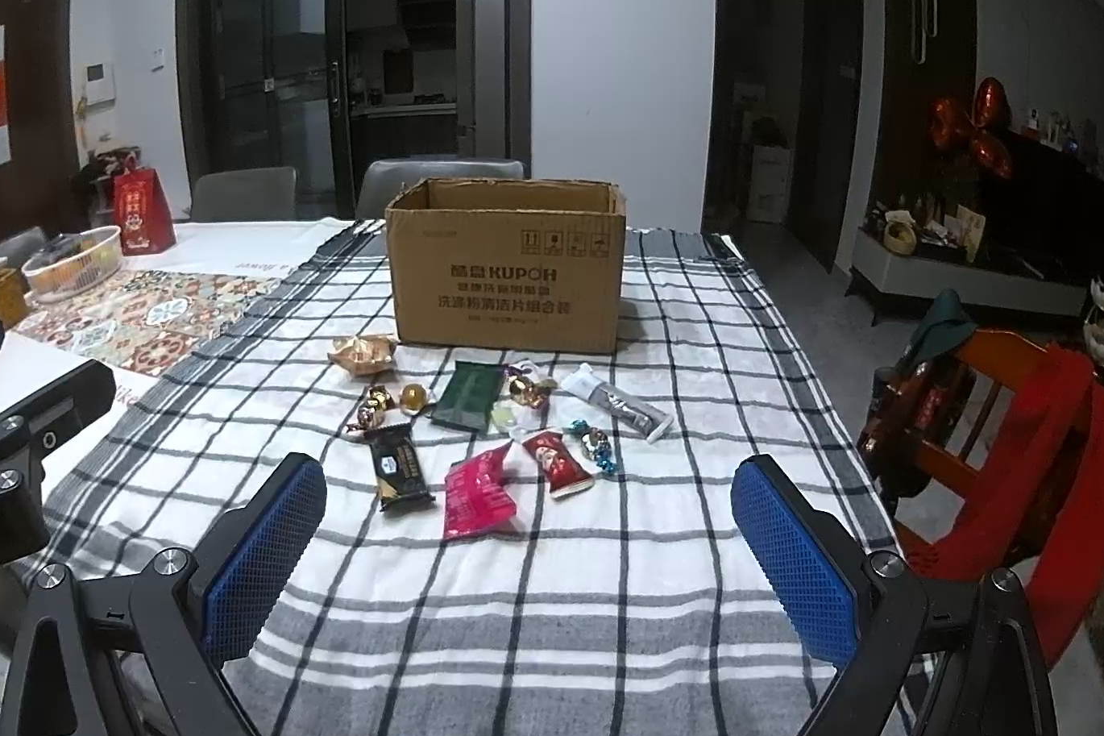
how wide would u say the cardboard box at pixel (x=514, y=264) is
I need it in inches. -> 9.0 in.
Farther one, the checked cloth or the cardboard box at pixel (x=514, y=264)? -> The cardboard box.
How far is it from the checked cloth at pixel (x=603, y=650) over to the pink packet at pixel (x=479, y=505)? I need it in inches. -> 5.0 in.
